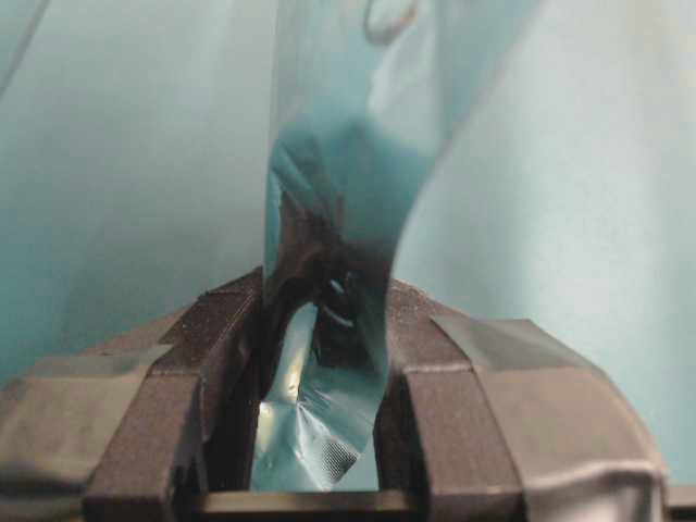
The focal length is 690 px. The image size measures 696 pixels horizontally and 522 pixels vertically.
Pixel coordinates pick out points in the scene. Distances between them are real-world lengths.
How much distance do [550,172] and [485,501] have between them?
0.143 meters

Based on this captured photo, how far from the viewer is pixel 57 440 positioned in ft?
0.243

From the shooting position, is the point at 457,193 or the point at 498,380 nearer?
the point at 498,380

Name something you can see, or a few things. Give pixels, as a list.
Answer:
- foil (327, 218)

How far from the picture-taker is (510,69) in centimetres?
21.2

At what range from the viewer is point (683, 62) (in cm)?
21.8

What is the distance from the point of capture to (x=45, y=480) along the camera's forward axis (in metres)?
0.069

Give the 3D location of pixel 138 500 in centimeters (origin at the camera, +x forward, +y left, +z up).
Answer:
(6.8, 1.9, -2.4)

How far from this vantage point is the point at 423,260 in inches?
6.98

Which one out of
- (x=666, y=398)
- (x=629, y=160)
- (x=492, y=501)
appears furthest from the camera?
(x=629, y=160)

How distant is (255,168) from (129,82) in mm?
47

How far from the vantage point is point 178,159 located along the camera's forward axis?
0.612 feet

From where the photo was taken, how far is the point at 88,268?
16.9cm

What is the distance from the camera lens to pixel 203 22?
213mm

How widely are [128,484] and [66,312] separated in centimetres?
10.4

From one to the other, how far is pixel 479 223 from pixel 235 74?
8.3 centimetres

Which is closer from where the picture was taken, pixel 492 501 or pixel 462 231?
pixel 492 501

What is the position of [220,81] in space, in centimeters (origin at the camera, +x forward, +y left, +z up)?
(20.1, 3.3, 5.1)
